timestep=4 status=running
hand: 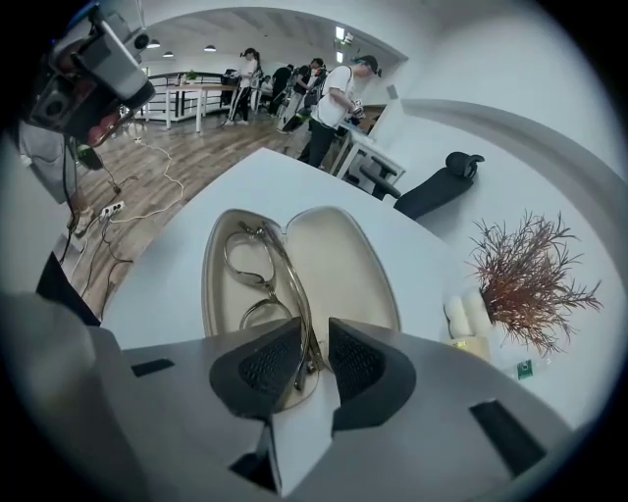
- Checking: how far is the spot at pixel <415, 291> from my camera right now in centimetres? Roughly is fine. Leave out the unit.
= 23
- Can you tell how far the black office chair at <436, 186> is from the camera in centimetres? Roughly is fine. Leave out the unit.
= 72
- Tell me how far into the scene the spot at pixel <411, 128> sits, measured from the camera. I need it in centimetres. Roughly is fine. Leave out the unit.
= 125
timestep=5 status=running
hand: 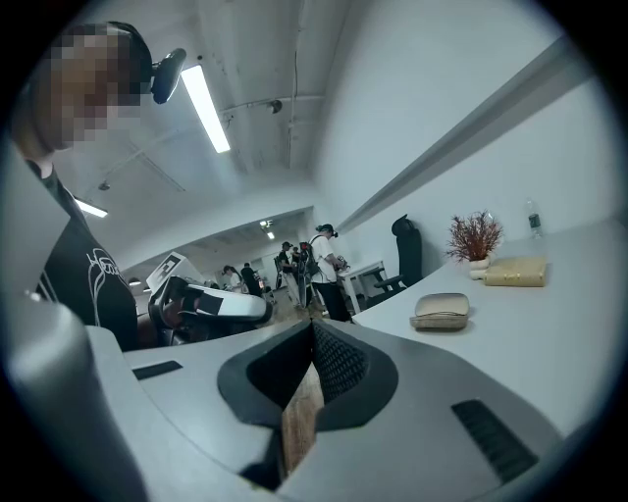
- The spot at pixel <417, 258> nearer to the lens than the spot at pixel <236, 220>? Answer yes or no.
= yes
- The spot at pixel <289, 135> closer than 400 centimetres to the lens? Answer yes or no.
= yes
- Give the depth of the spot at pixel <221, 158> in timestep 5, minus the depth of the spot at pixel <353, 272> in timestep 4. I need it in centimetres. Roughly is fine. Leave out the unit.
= 207
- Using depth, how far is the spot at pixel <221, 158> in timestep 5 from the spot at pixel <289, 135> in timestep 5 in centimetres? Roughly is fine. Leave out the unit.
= 132
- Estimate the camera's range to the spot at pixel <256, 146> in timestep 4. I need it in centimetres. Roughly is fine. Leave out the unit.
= 185
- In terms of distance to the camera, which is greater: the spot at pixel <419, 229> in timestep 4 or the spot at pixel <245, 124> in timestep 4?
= spot at pixel <245, 124> in timestep 4
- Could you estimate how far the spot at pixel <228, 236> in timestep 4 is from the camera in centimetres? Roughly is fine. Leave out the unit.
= 15
